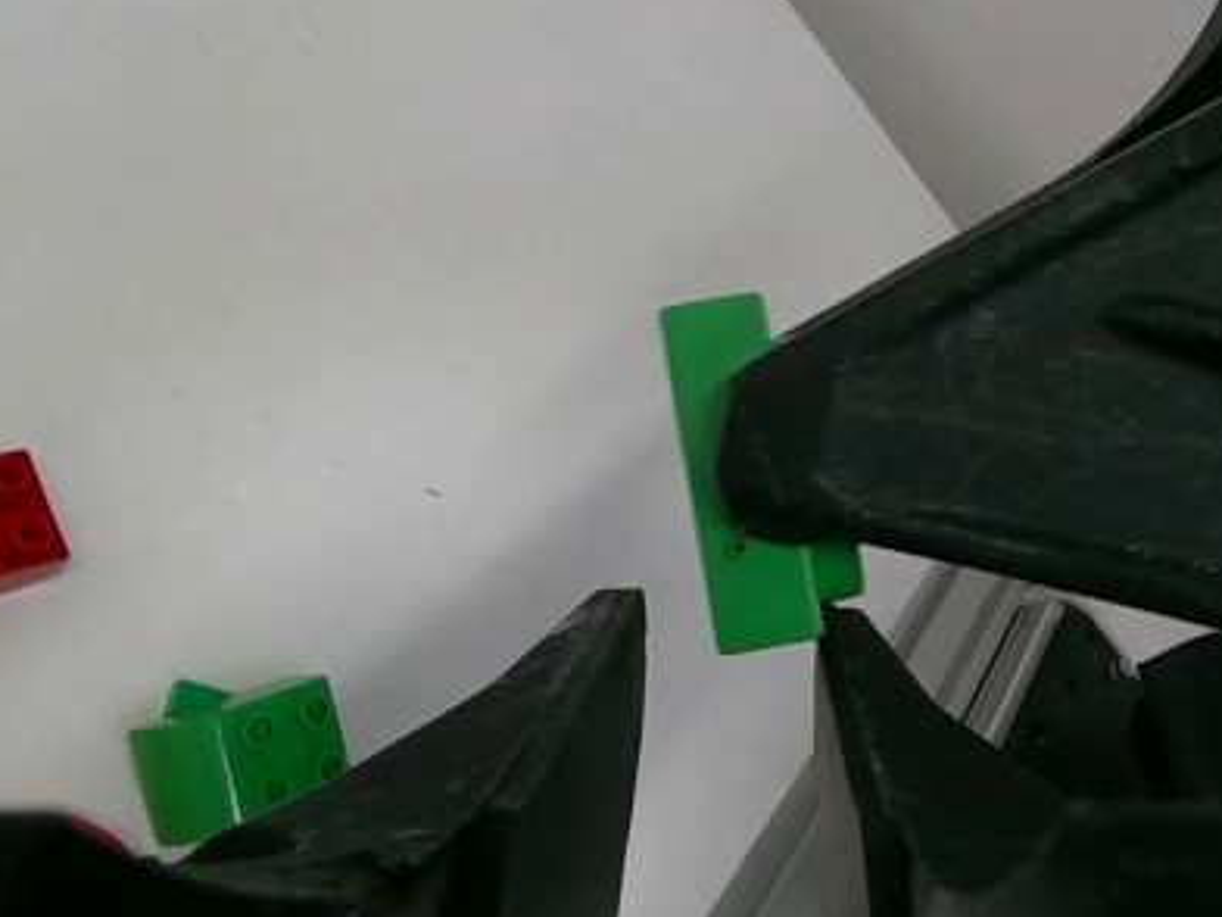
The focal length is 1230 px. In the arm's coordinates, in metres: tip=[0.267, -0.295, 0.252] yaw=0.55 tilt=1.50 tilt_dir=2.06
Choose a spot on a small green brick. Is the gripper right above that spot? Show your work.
Small green brick: pixel (226, 759)
Spot straight below the gripper: (720, 628)
Gap right in the image ≈ 0.003 m
Gap up in the image ≈ 0.046 m (measured in the arm's xy plane; from this camera angle, the point appears below the landing spot)
Image right, in the arm's axes = (cos(yaw), sin(yaw)) = (cos(0.55), sin(0.55)) = (0.853, 0.523)
Image up, in the arm's axes = (-sin(yaw), cos(yaw)) = (-0.523, 0.853)
Move = gap right * image right + gap up * image up = 0.003 * (0.853, 0.523) + 0.046 * (-0.523, 0.853) = (-0.021, 0.041) m
New position = tip + move = (0.267, -0.295) + (-0.021, 0.041) = (0.246, -0.254) m
Distance to move = sqrt((-0.021)^2 + 0.041^2) = 0.046 m
Lined up (within 0.02 m)? 0.046 >= 0.02, so no
